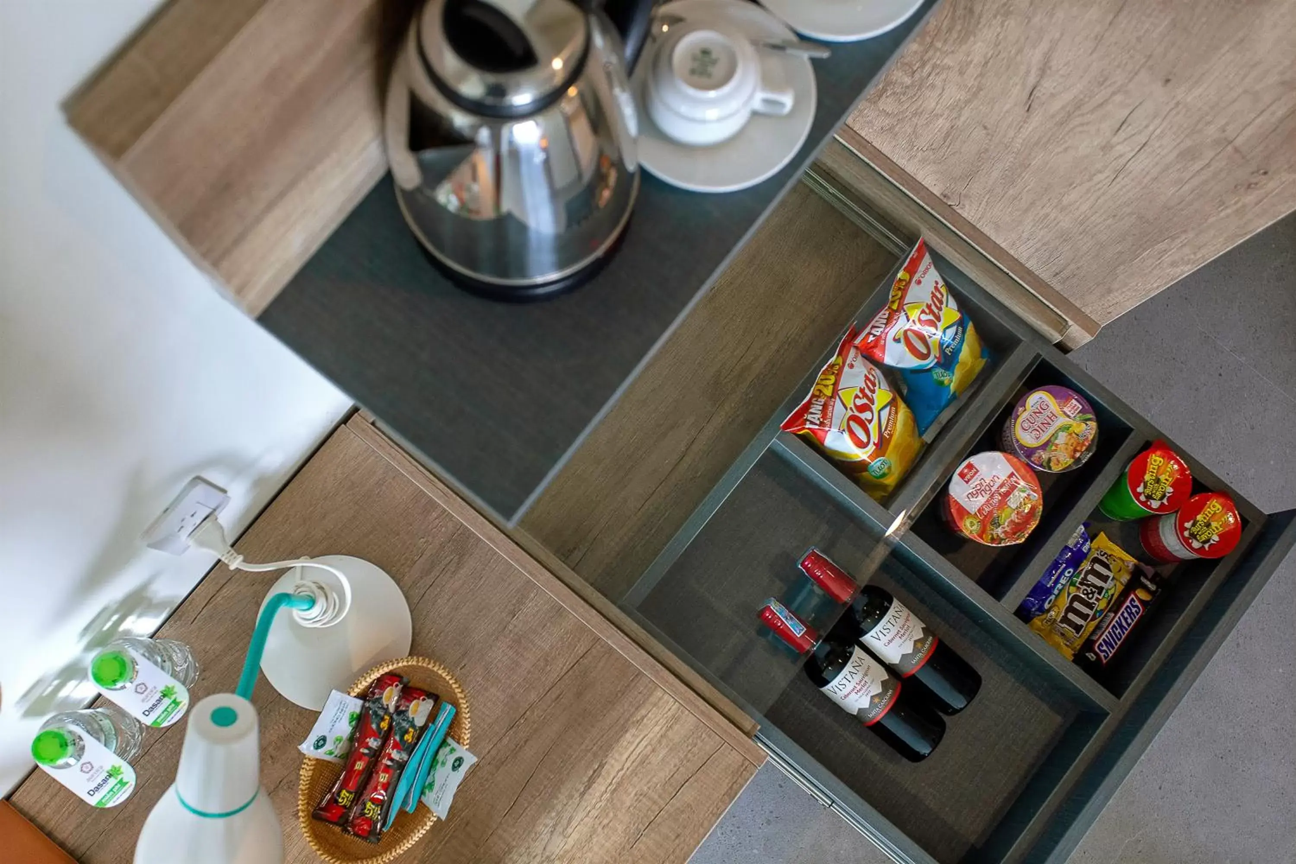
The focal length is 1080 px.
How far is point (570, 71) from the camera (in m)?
0.625
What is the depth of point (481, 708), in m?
1.041
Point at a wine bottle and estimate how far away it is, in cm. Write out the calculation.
Location: (861, 685)
Endpoints: (762, 606), (935, 748)
Apparent size = √((935 − 762)² + (748 − 606)²) = 224 px
Actual size ≈ 23.9 cm
Distance from the camera = focal length × actual size ÷ apparent size = 1080 × 23.9 ÷ 224 = 115.2 cm
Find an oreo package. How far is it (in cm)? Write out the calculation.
Location: (1056, 575)
Endpoints: (1023, 619), (1087, 525)
Apparent size = √((1087 − 1023)² + (619 − 525)²) = 114 px
Actual size ≈ 13.1 cm
Distance from the camera = focal length × actual size ÷ apparent size = 1080 × 13.1 ÷ 114 = 124.1 cm
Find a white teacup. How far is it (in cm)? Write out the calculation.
Location: (709, 84)
Endpoints: (648, 73), (792, 101)
Apparent size = √((792 − 648)² + (101 − 73)²) = 147 px
Actual size ≈ 9.9 cm
Distance from the camera = focal length × actual size ÷ apparent size = 1080 × 9.9 ÷ 147 = 72.7 cm
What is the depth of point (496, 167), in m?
0.641
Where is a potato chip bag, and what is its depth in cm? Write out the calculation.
Location: (925, 338)
Endpoints: (910, 253), (938, 416)
Apparent size = √((938 − 910)² + (416 − 253)²) = 165 px
Actual size ≈ 18.1 cm
Distance from the camera = focal length × actual size ÷ apparent size = 1080 × 18.1 ÷ 165 = 118.5 cm
